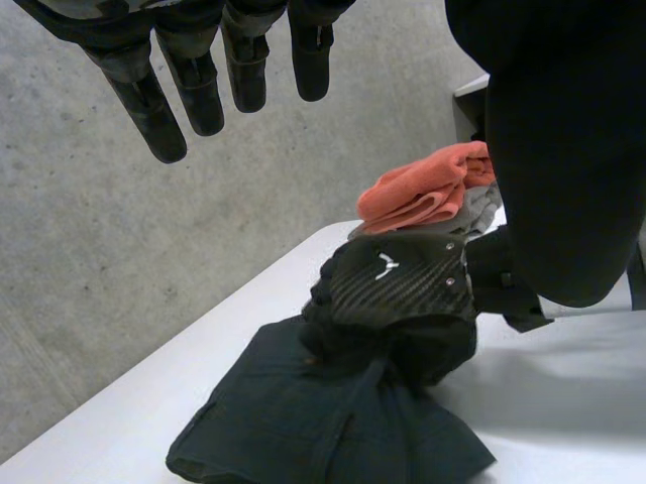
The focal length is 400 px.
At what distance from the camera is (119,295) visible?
65.2 cm

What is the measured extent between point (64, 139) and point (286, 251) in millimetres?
481

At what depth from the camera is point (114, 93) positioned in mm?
665

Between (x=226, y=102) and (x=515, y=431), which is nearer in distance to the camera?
(x=515, y=431)

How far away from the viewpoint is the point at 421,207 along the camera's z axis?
59.9 centimetres

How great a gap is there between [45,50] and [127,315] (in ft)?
1.405

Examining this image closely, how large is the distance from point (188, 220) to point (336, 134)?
51.0 cm

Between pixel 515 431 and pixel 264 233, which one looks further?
pixel 264 233

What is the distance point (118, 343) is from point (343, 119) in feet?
2.606

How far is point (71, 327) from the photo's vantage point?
599 mm

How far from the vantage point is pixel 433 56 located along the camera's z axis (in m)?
1.536

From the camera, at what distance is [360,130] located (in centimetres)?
116.4

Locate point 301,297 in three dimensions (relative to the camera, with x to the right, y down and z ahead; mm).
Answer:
(-37, 85, 645)

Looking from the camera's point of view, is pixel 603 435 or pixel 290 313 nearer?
pixel 603 435

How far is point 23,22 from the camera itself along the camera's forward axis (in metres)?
0.579

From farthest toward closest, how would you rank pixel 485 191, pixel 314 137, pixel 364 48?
1. pixel 364 48
2. pixel 314 137
3. pixel 485 191

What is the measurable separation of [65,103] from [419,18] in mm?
1310

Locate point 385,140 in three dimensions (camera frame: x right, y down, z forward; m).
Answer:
(0.193, -0.332, 1.255)

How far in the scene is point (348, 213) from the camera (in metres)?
1.102

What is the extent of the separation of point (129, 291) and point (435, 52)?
1443mm

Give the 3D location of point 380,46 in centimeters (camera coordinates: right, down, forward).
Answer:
(18.0, -63.9, 126.5)

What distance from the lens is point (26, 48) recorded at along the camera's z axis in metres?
0.580

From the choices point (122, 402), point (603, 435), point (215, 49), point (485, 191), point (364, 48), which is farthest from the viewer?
point (364, 48)
